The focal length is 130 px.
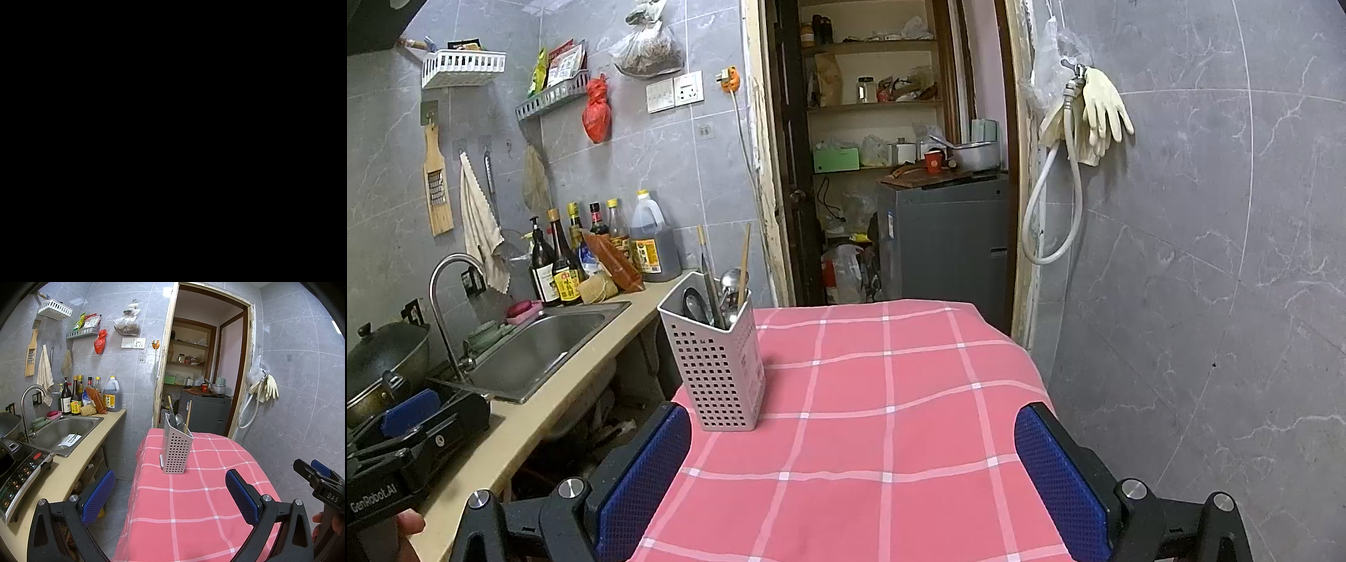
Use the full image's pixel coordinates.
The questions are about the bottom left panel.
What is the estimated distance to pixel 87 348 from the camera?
0.716 metres

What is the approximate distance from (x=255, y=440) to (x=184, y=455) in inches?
34.55

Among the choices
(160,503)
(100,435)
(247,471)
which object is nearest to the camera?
(160,503)

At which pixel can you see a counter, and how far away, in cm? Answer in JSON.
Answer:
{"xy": [71, 475], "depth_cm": 29.8}

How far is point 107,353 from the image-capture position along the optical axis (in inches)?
29.96

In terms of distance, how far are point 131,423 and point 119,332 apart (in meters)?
0.711

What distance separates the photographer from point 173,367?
2.079 metres

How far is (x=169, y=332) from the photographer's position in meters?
0.755

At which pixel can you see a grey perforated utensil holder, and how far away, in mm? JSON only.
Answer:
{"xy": [177, 449], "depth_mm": 374}

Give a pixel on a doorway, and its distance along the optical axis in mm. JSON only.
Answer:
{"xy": [200, 379], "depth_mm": 2051}

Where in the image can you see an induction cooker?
(19, 471)

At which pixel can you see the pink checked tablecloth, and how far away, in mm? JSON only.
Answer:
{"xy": [194, 497], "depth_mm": 319}

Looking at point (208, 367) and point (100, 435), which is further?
point (208, 367)

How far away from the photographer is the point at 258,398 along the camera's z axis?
0.837 m

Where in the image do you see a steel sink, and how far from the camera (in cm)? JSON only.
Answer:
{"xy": [65, 433], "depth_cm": 65.9}

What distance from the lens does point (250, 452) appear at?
100.6cm

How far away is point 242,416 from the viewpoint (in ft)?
3.372

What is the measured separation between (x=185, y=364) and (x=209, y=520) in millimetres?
2218

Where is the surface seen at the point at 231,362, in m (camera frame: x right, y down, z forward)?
(0.782, -0.880, 1.400)

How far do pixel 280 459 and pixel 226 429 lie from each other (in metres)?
0.646

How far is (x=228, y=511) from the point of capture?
0.271 meters

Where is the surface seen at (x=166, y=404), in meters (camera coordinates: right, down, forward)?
(-0.062, -0.462, 2.221)

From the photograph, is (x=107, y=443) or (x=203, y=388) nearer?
(x=107, y=443)
